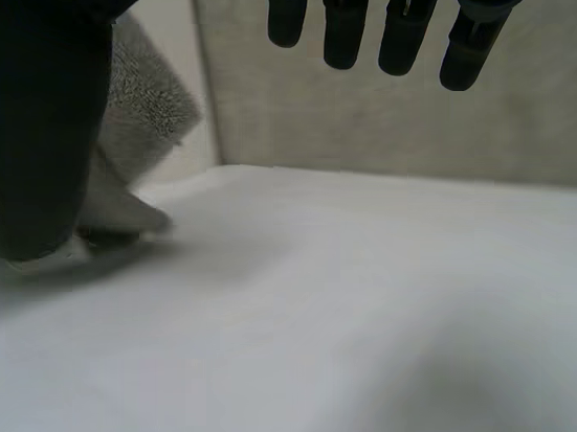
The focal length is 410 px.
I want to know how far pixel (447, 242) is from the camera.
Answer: 16.9 in.
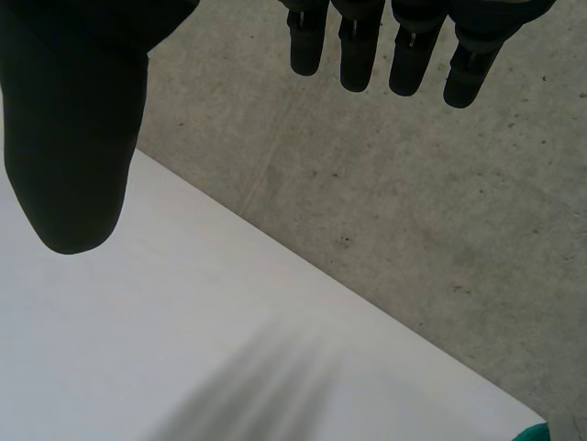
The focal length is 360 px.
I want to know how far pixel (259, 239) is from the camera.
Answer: 26.5 in.
